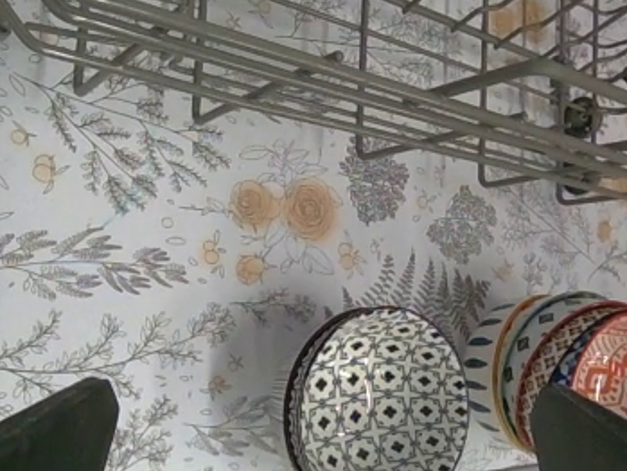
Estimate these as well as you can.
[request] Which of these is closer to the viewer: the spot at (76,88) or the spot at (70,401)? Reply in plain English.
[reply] The spot at (76,88) and the spot at (70,401) differ in depth, and the closer of them is the spot at (70,401).
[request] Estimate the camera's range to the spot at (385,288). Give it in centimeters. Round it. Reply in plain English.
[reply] The camera's distance to the spot at (385,288) comes out to 48 centimetres.
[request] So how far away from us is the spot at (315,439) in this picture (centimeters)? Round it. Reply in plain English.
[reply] The camera's distance to the spot at (315,439) comes out to 36 centimetres.
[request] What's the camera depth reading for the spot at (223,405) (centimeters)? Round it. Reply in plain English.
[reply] Measured from the camera, the spot at (223,405) is 40 centimetres away.
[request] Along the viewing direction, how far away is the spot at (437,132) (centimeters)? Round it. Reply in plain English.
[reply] The camera depth at the spot at (437,132) is 52 centimetres.
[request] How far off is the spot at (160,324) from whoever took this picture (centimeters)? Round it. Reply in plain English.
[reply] The camera depth at the spot at (160,324) is 38 centimetres.
